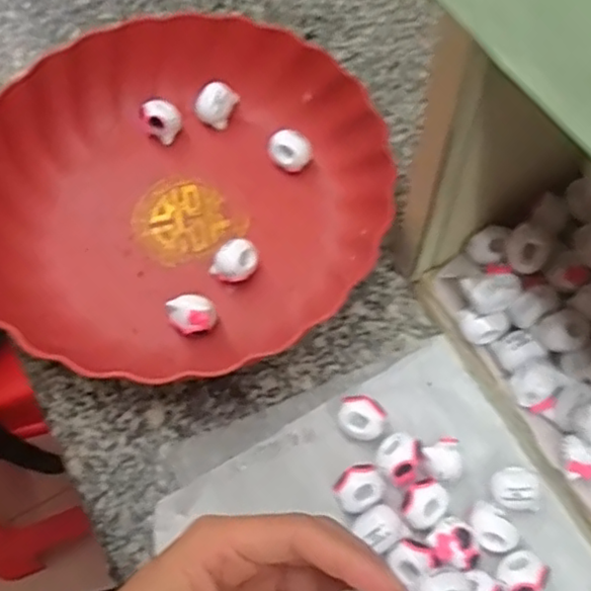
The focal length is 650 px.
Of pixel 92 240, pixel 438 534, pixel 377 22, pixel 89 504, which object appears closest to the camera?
pixel 438 534

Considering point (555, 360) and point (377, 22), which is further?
point (377, 22)

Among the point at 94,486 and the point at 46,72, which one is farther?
the point at 46,72

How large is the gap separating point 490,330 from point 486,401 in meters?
0.041

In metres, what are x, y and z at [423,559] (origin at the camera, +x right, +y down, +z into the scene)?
(0.060, 0.125, 0.296)

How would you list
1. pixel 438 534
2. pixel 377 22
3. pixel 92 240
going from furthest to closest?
pixel 377 22, pixel 92 240, pixel 438 534

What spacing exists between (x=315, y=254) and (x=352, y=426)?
11.2 centimetres

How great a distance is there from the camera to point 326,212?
16.31 inches

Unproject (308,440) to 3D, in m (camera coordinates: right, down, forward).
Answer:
(0.007, 0.079, 0.348)

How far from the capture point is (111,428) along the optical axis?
35.8 centimetres

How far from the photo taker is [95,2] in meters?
0.525

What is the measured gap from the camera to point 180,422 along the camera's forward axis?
1.174 feet

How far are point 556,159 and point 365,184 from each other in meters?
0.114

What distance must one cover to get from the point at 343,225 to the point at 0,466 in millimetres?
828

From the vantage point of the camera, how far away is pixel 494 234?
0.341 metres

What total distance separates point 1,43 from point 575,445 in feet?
1.578

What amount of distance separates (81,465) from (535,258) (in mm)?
261

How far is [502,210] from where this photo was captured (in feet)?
1.121

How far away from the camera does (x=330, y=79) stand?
42.3 cm

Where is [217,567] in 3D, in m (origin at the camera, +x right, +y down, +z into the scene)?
(-0.028, 0.096, 0.224)

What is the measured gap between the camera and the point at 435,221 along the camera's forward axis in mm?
325

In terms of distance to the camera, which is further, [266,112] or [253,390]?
[266,112]

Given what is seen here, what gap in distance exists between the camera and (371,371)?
365mm
